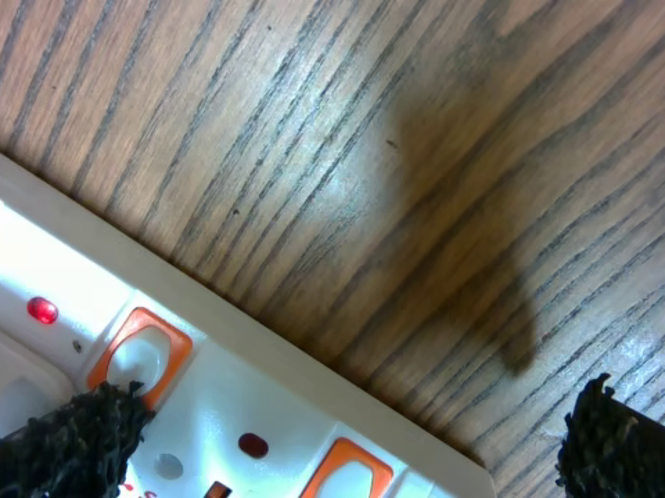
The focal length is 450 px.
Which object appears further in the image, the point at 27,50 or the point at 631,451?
the point at 27,50

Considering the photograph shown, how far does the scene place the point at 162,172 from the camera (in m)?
0.113

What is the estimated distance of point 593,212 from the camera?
0.098m

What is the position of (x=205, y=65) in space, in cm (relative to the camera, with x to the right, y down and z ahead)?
(-2.9, -4.2, 10.4)

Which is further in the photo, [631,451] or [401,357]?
[401,357]

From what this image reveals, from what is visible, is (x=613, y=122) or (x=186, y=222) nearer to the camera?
(x=613, y=122)

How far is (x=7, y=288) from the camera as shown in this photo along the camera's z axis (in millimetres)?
101

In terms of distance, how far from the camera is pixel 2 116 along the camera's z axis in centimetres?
11.6

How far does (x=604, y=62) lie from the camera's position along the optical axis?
90 mm

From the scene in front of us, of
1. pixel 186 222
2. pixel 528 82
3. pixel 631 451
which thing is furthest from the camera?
pixel 186 222

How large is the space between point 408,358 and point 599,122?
71mm

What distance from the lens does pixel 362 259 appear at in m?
0.110

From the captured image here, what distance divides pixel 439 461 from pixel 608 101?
9.2cm

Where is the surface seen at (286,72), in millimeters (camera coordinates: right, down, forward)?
(-10, -40, 101)

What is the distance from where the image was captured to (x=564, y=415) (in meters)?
0.112

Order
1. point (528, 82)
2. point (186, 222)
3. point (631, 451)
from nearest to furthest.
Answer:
point (631, 451), point (528, 82), point (186, 222)

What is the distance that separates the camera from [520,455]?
117 mm

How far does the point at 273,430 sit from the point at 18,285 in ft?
0.211

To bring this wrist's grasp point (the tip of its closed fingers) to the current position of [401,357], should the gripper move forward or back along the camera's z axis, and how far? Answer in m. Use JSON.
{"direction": "forward", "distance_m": 0.021}

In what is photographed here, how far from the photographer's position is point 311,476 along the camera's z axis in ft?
0.335

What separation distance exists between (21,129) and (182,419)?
0.083 metres

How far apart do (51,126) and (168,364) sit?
0.219ft

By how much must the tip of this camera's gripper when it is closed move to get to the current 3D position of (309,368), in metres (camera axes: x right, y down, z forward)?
(-0.010, -0.005, 0.017)

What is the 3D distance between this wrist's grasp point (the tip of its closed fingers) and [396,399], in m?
0.027

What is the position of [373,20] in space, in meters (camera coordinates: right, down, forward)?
(0.009, -0.049, 0.095)

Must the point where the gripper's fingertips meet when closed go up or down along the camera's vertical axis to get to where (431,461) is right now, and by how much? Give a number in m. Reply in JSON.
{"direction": "down", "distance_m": 0.017}

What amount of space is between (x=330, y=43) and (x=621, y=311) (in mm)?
91
